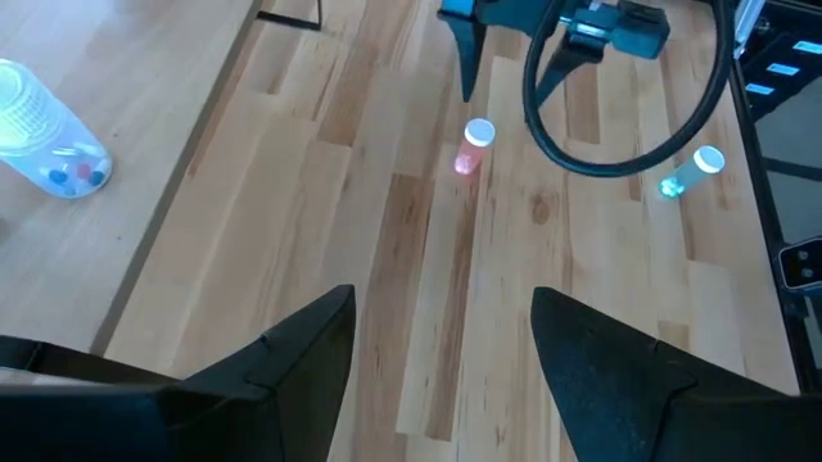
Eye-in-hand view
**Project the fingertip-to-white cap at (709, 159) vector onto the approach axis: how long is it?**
0.302 m

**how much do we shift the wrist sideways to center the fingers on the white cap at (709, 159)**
Right: 0.273 m

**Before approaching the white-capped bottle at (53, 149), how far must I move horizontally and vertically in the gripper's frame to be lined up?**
Left: 0.169 m, then up: 0.029 m

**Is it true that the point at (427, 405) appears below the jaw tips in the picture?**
Yes

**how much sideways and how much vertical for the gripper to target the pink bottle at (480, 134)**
Right: 0.049 m, then up: 0.013 m

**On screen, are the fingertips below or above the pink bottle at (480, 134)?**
Below

